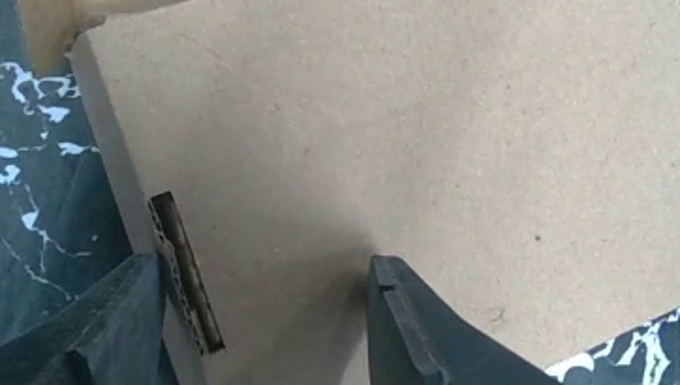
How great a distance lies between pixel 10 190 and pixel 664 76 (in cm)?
14.2

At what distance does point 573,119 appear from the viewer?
16.2 centimetres

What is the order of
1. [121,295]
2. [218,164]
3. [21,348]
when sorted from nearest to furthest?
1. [21,348]
2. [121,295]
3. [218,164]

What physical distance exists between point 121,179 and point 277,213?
3.1 centimetres

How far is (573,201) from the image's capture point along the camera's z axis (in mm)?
165

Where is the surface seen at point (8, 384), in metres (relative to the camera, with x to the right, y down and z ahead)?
(-0.035, 0.020, 0.084)

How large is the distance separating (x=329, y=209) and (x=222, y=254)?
0.02 meters

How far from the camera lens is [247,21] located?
5.46 inches

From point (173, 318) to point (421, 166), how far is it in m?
0.05

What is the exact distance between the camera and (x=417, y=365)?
0.09m

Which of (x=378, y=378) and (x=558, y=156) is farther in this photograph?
(x=558, y=156)

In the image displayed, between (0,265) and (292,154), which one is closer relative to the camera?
(292,154)

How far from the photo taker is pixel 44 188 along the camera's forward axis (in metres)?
0.18

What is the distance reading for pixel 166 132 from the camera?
0.445 feet

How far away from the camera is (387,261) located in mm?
138

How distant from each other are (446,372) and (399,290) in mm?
32

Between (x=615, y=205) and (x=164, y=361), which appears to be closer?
(x=615, y=205)

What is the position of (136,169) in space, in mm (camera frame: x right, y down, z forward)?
(-34, -4, 135)

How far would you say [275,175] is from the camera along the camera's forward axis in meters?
0.14

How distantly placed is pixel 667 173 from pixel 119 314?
11.8cm

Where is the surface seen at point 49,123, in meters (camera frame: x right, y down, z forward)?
(-0.065, -0.016, 0.179)

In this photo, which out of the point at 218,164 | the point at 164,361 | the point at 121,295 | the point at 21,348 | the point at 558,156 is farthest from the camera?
the point at 164,361

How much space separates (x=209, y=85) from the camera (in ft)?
0.45
